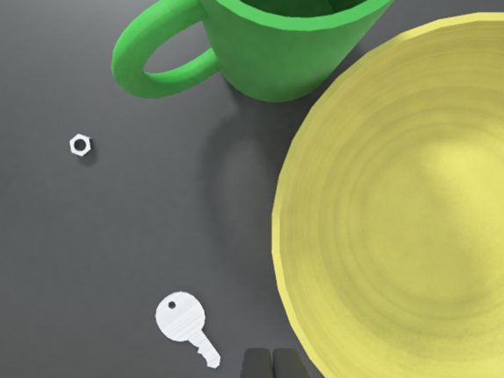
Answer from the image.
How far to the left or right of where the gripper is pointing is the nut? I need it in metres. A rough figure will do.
0.09 left
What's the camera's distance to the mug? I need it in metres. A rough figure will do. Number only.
0.10
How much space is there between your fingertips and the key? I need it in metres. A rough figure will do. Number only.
0.08
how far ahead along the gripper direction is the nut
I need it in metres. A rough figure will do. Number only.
0.07
